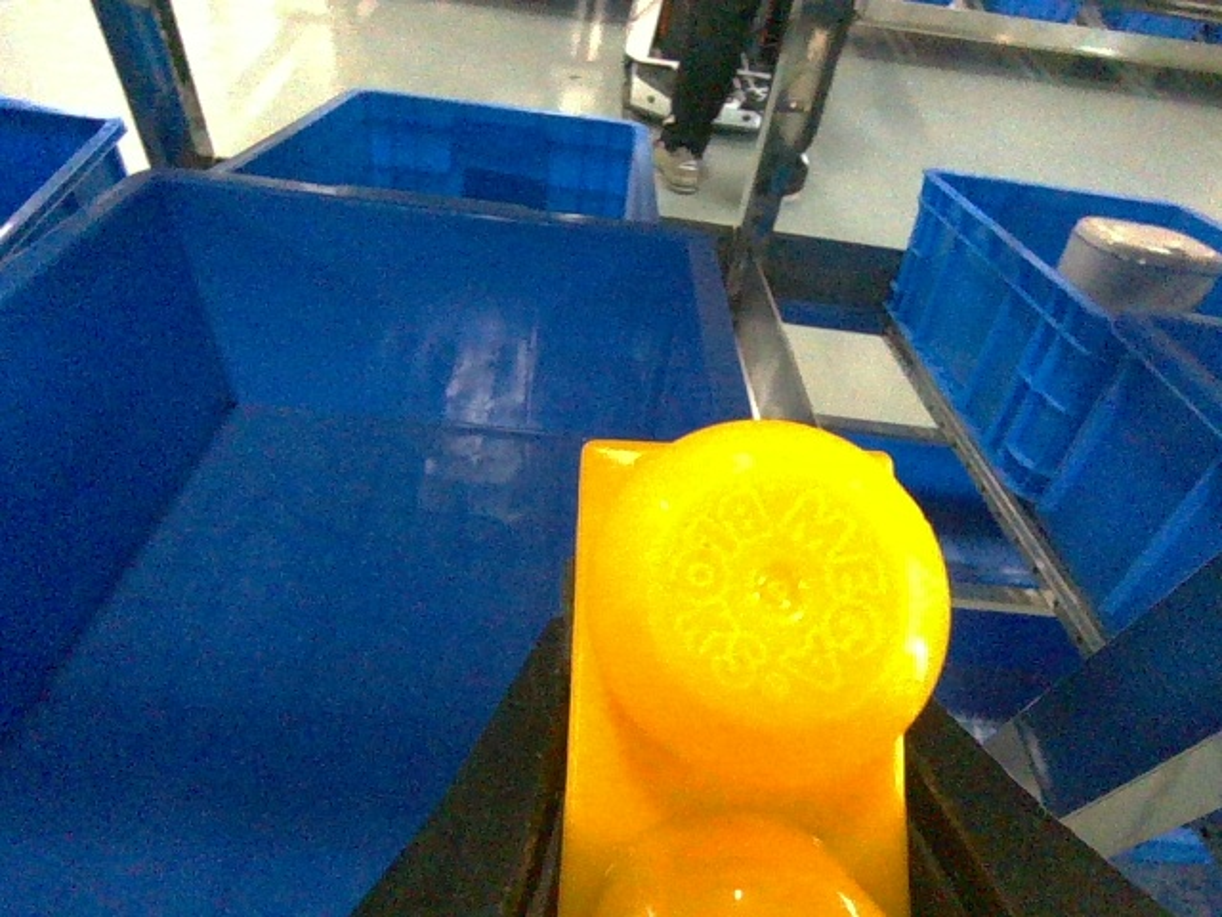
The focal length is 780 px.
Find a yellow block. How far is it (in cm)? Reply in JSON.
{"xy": [774, 608], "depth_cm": 6.4}
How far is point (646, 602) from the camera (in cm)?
6.5
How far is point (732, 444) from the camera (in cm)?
6.8
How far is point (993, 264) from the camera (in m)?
0.710
